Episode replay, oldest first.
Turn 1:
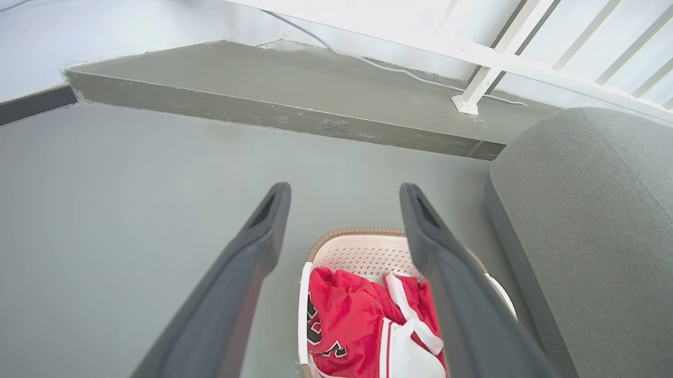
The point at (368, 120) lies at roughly 68 cm from the camera.
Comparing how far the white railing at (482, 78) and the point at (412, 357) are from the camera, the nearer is the point at (412, 357).
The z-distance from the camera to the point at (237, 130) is 64 cm.
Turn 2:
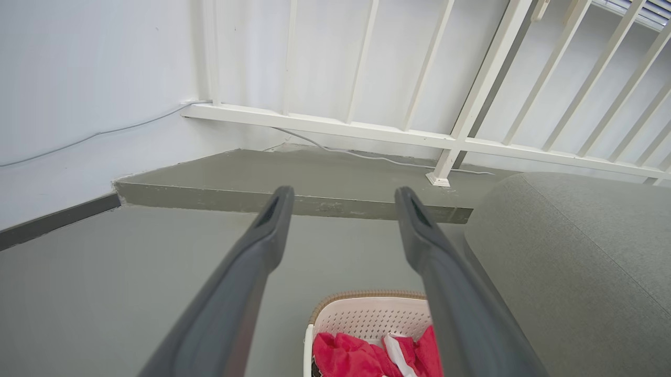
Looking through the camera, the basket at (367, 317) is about 46 cm away.
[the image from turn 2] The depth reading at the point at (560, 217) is 46 cm.
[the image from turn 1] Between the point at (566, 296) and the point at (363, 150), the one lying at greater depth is the point at (363, 150).
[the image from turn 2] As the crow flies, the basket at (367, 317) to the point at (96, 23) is 76 cm.
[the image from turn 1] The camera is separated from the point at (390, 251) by 45 cm.
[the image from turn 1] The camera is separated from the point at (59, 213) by 44 cm.
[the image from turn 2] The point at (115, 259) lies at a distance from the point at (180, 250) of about 13 cm.
